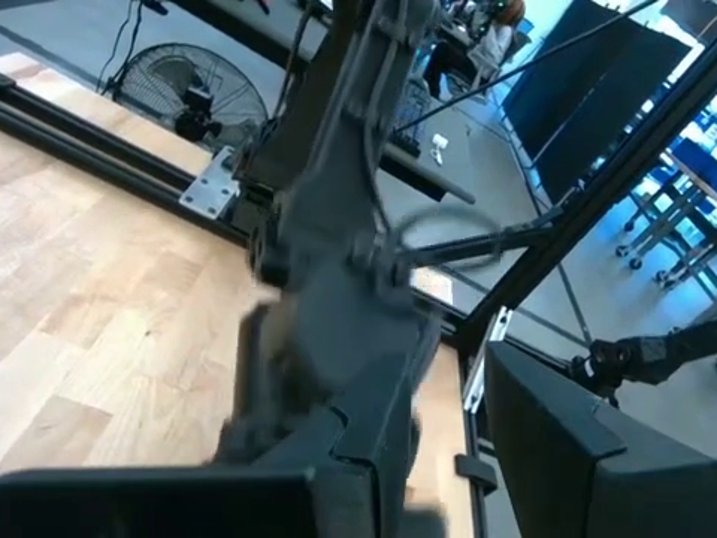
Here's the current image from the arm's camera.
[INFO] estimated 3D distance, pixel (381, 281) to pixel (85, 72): 264.2 cm
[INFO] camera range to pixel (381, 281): 24.7 cm
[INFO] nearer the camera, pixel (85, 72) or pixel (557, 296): pixel (85, 72)
